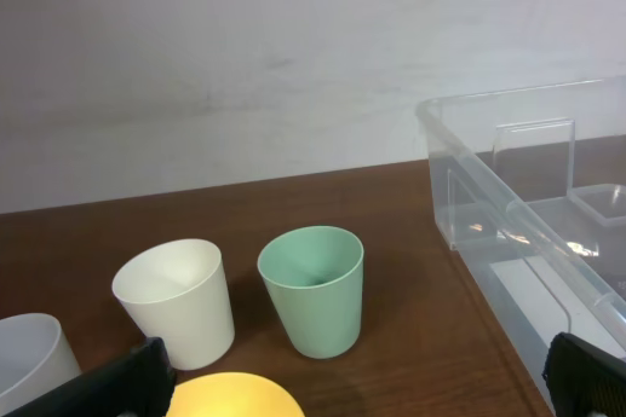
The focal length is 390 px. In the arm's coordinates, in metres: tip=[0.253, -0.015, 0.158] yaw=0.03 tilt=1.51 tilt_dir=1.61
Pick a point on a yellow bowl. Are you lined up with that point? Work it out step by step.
Yellow bowl: at (236, 409)
Going straight down, the gripper lands: below the picture
Offset right in the picture ~ -0.094 m
Offset up in the picture ~ 0.092 m
Picture right, in the arm's axes = (cos(yaw), sin(yaw)) = (cos(0.03), sin(0.03)) = (1.000, 0.030)
Picture up, in the arm's axes = (-sin(yaw), cos(yaw)) = (-0.030, 1.000)
Move = offset right * picture right + offset up * picture up = -0.094 * (1.000, 0.030) + 0.092 * (-0.030, 1.000) = (-0.097, 0.089) m
Target = tip + move = (0.253, -0.015) + (-0.097, 0.089) = (0.156, 0.074) m
Distance to move = sqrt((-0.097)**2 + 0.089**2) = 0.132 m
Lined up (within 0.02 m)? 0.132 >= 0.02, so no
